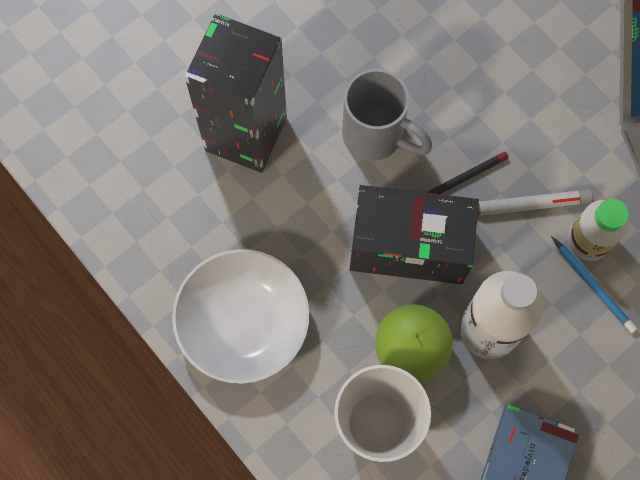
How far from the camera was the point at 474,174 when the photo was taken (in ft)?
3.787

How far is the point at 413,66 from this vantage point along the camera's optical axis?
1197 millimetres

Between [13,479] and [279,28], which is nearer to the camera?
[279,28]

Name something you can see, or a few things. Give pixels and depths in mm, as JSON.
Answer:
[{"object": "mug", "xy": [379, 108], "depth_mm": 1179}, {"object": "marker", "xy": [535, 202], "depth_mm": 1138}]

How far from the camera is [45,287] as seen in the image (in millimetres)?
1835

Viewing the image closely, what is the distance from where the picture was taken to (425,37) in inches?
47.52

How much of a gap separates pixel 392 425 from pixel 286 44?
436mm

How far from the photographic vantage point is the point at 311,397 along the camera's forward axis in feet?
3.593

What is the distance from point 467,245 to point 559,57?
28.1 cm

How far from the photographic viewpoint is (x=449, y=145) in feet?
3.843

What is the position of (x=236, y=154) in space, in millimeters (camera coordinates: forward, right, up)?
(1135, -88, 90)

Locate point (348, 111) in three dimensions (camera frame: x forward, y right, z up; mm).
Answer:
(1083, 29, 129)

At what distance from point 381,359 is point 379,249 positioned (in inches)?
4.27

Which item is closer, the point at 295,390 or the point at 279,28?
the point at 295,390

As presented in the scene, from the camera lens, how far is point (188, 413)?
1.777 metres

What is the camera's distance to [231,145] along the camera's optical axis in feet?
3.656

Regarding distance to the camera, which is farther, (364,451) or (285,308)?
(285,308)

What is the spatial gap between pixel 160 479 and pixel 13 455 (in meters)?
0.244
